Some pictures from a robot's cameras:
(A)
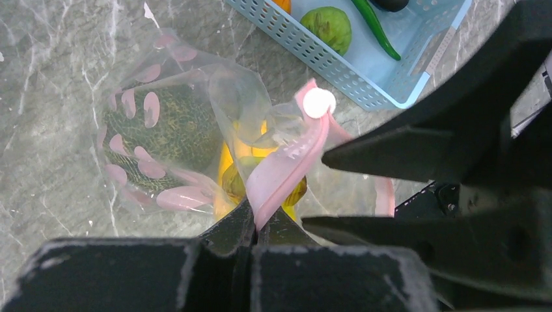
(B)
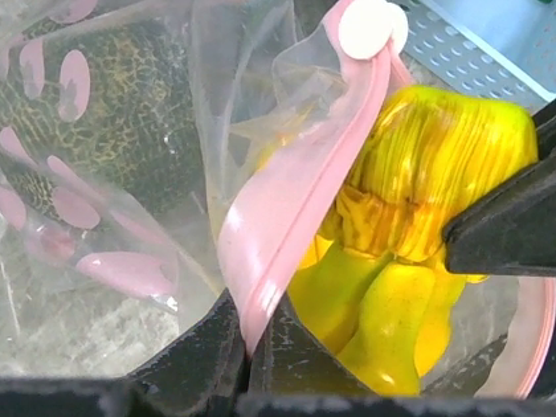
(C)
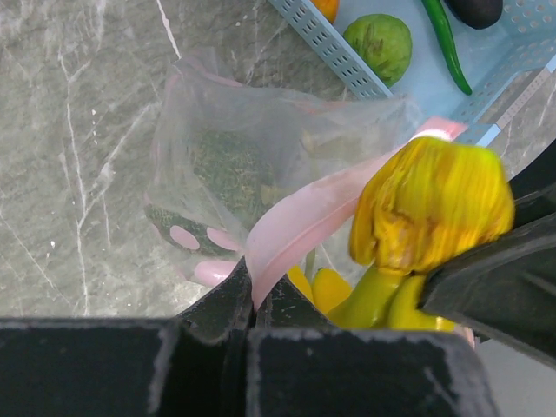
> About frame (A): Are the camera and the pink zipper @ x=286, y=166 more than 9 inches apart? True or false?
False
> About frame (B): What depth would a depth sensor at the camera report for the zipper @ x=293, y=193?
4.9 inches
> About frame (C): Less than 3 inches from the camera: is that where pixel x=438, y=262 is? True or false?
False
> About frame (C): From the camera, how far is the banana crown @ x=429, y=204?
4.4 inches
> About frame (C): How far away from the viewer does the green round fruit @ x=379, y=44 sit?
13.9 inches
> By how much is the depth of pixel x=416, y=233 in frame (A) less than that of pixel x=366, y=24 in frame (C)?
10.1 inches
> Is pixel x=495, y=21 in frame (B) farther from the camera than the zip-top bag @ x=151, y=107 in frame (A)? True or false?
True
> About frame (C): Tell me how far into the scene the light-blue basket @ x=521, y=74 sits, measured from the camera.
15.8 inches
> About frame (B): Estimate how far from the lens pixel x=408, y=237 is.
5.4 inches
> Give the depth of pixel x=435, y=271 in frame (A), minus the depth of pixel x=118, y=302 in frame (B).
-11.5 inches
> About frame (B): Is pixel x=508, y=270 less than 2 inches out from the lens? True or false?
False
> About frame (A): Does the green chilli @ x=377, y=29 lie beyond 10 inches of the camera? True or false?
True
